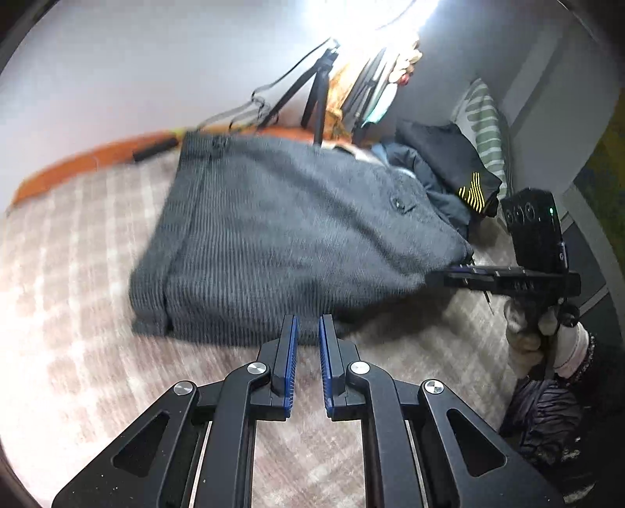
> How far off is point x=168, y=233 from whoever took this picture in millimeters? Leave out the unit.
174
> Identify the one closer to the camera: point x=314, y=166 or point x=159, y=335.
point x=159, y=335
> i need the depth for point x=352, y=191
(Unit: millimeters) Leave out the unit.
276
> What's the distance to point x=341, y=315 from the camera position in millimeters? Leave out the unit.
183
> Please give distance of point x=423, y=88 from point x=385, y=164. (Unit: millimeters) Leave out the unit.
347
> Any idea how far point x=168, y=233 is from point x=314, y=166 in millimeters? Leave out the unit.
183
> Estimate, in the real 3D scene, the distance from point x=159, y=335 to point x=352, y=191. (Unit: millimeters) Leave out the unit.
249
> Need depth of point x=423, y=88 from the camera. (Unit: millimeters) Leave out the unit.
503
